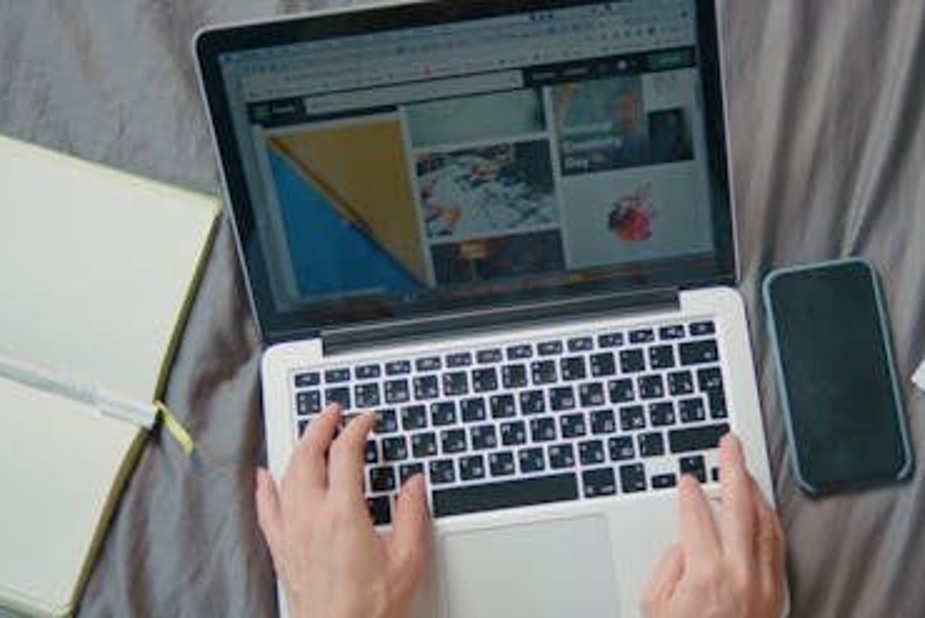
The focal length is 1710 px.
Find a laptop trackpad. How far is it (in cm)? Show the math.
Pixel: (531, 586)
Edge pixels: (448, 599), (613, 576)
Size in the image = sqrt((613 - 448)^2 + (599 - 576)^2) = 167 px
Real size: about 10.5 cm
Distance = focal length * real size / size in the image = 1710 * 10.5 / 167 = 107.5 cm
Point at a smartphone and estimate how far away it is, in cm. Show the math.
Pixel: (838, 376)
Edge pixels: (816, 263), (858, 486)
Size in the image = sqrt((858 - 816)^2 + (486 - 263)^2) = 227 px
Real size: about 14.6 cm
Distance = focal length * real size / size in the image = 1710 * 14.6 / 227 = 110.0 cm
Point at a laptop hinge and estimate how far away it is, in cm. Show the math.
Pixel: (501, 319)
Edge pixels: (323, 341), (676, 296)
Size in the image = sqrt((676 - 323)^2 + (341 - 296)^2) = 356 px
Real size: about 22.9 cm
Distance = focal length * real size / size in the image = 1710 * 22.9 / 356 = 110.0 cm
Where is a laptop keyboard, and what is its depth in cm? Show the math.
Pixel: (533, 416)
Edge pixels: (298, 431), (723, 406)
Size in the image = sqrt((723 - 298)^2 + (431 - 406)^2) = 426 px
Real size: about 27.2 cm
Distance = focal length * real size / size in the image = 1710 * 27.2 / 426 = 109.2 cm
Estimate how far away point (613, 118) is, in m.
1.05
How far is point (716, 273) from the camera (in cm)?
109.8
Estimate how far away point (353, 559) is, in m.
1.05
